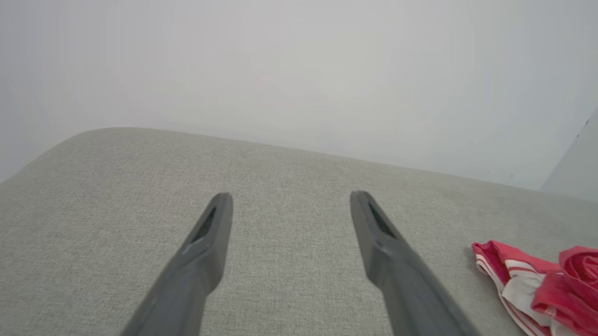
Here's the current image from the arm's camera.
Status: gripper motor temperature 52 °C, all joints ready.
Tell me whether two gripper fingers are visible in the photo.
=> Yes, two are visible.
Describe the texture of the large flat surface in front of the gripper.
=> It is grey with a fine, speckled, fabric-like texture.
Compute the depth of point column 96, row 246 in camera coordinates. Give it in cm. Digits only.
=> 24.4
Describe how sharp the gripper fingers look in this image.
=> Blurry and out of focus.
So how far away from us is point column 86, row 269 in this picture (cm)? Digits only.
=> 22.6
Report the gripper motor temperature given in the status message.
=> 52 °C
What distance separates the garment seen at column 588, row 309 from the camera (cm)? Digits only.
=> 20.3
